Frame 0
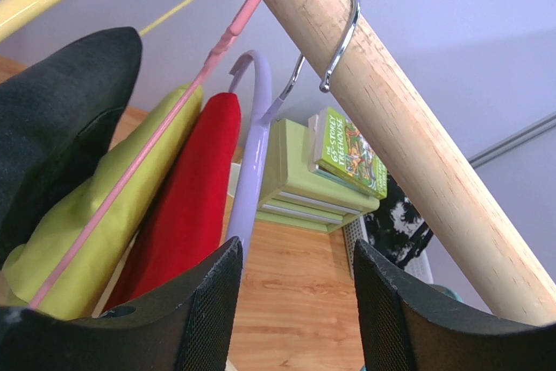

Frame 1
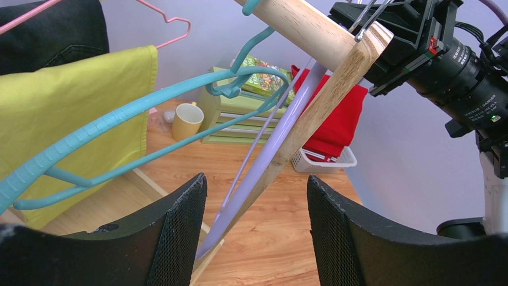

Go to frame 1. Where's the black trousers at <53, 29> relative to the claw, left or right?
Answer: left
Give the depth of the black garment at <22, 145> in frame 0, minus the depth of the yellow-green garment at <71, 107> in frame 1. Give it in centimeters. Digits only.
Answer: -11.0
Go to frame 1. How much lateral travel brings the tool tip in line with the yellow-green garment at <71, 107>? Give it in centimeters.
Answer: left 23.6
